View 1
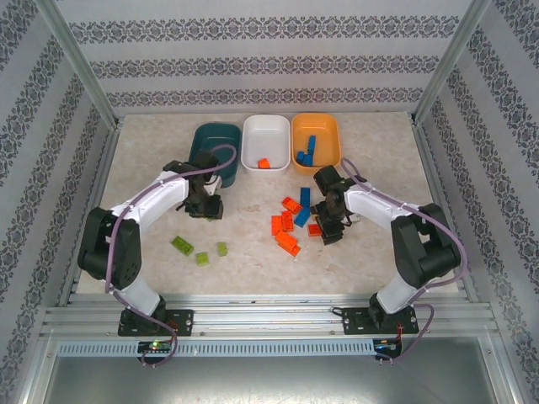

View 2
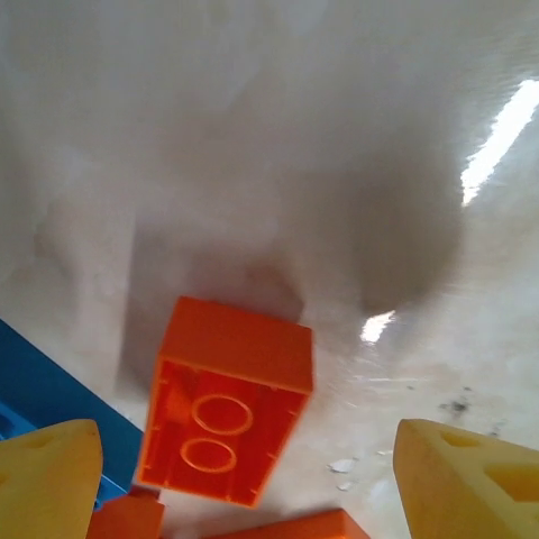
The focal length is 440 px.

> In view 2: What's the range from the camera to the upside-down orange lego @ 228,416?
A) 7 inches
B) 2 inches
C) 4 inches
C
